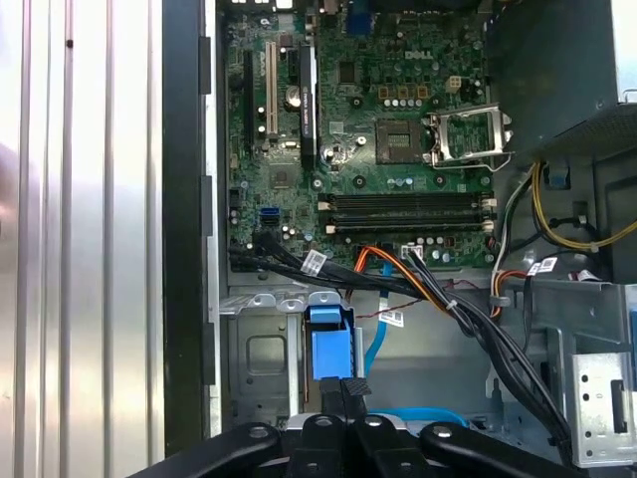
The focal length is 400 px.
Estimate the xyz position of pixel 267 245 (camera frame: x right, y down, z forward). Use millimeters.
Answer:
(-39, 0, 308)

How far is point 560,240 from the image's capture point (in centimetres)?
33.1

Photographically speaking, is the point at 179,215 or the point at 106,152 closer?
the point at 179,215

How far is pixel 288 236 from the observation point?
348mm

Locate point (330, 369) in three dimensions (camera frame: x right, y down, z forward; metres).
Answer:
(0.008, 0.068, 0.215)

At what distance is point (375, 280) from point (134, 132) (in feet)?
0.89

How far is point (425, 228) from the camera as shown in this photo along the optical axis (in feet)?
1.15

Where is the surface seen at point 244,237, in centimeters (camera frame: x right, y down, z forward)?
(-6.5, -0.7, 35.5)

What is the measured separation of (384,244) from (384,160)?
0.08 metres

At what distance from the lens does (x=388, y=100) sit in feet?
1.19

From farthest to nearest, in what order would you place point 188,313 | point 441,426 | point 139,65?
point 139,65 > point 188,313 > point 441,426

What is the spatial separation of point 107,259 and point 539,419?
37.3cm

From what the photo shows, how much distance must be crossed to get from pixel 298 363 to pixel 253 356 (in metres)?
0.16

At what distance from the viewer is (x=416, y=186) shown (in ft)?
1.20

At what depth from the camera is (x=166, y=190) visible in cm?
19.9

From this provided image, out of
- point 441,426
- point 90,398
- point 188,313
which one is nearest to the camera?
point 441,426

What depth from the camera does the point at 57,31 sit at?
0.38m

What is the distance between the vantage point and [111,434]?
0.36 metres

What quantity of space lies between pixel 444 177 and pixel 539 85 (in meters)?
0.10

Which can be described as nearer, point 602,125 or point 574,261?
point 602,125

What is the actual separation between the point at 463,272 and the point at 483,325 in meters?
0.09

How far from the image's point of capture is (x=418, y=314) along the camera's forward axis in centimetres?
37.8

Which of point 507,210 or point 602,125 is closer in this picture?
point 602,125
